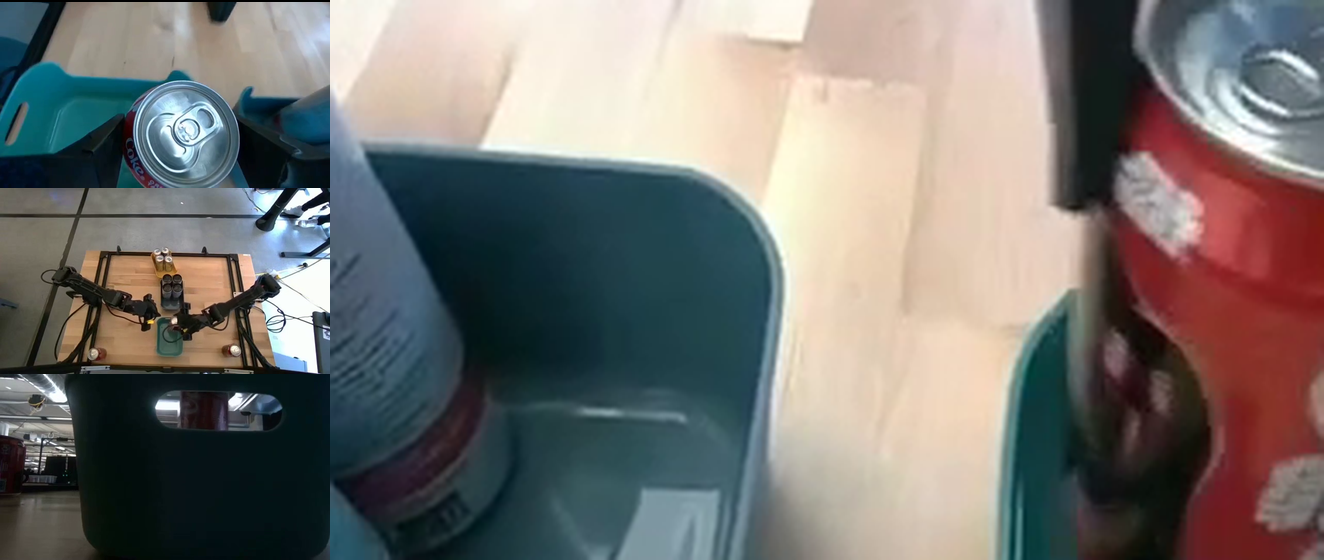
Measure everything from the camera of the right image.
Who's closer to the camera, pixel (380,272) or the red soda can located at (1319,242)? red soda can located at (1319,242)
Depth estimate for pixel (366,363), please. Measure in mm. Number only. 237
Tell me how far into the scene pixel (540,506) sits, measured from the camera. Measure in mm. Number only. 302
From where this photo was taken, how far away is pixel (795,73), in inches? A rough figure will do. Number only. 16
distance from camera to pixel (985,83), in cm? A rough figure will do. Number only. 40
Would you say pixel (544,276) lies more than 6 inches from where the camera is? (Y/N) Y
